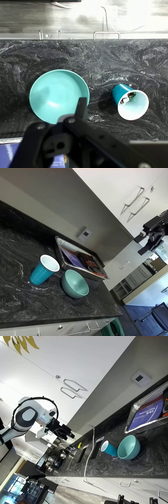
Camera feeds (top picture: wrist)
[request] If you stretched a string from the surface at (x=48, y=77) straight to the surface at (x=110, y=26), how long would it be, in centimetres? Answer in JSON.
[reply] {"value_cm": 87.3}
[request] please estimate depth for the surface at (x=32, y=65)
Report lengths in centimetres. Answer in JSON.
[reply] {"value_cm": 53.2}
[request] How far is the surface at (x=53, y=133) from me, looking through this camera, in centimetres? Answer in JSON.
[reply] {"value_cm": 11.1}
[request] Checking: how far is the surface at (x=26, y=11) from my camera right now, in centimetres? Answer in JSON.
[reply] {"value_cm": 115.2}
[request] Out of the surface at (x=67, y=139) and the surface at (x=14, y=28), which one is the farther away? Answer in JSON.
[reply] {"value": "surface at (x=14, y=28)"}
